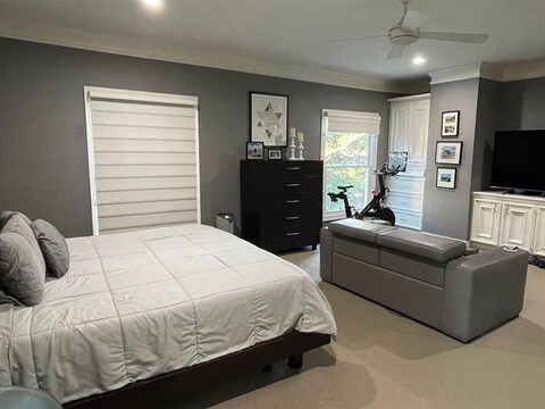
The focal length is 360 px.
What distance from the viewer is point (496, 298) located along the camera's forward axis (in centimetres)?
277

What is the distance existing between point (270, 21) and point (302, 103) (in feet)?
7.07

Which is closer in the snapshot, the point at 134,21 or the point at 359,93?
the point at 134,21

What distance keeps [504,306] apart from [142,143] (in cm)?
412

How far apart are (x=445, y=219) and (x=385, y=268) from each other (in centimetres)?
292

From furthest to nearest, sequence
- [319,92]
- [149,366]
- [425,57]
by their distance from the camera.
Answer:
[319,92] → [425,57] → [149,366]

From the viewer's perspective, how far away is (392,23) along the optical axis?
3.32 metres

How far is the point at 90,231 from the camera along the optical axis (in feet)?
13.9

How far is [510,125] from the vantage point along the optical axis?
5.13 metres

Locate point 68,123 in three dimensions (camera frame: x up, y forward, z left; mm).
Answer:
(878, 3990, 2193)

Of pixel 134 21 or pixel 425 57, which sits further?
pixel 425 57

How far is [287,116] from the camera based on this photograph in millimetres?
5315

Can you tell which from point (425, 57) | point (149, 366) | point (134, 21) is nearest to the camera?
point (149, 366)

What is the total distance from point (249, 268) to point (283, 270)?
0.74 feet

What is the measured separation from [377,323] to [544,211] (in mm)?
3123

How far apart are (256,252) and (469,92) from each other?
4.20m

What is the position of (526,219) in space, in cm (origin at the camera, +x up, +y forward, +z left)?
(-21, 460, -340)

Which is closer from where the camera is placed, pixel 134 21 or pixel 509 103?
pixel 134 21

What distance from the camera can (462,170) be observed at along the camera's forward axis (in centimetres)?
519

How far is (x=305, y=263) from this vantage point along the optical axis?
15.1ft

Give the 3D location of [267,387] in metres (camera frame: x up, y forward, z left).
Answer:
(-1.13, 2.21, 0.03)

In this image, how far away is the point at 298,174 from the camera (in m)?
4.91

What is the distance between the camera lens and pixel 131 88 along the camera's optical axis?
4234mm
